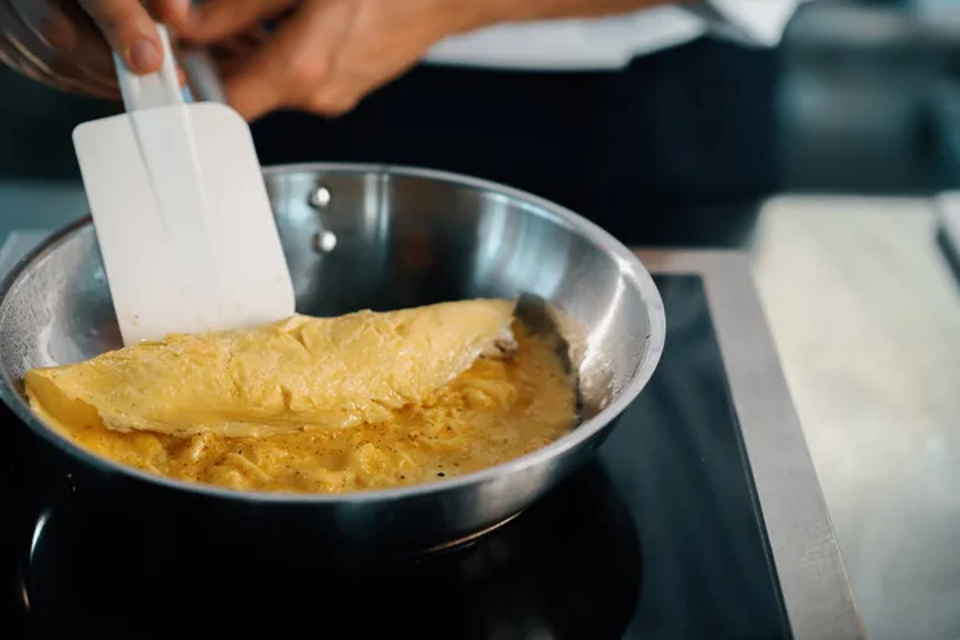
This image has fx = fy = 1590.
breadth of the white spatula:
0.07 m
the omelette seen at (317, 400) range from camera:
0.64 m
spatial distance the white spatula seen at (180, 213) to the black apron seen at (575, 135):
0.30 m
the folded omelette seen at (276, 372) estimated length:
0.19 m
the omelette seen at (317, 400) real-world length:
0.21 m
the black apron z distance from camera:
0.89 m
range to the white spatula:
0.66 m
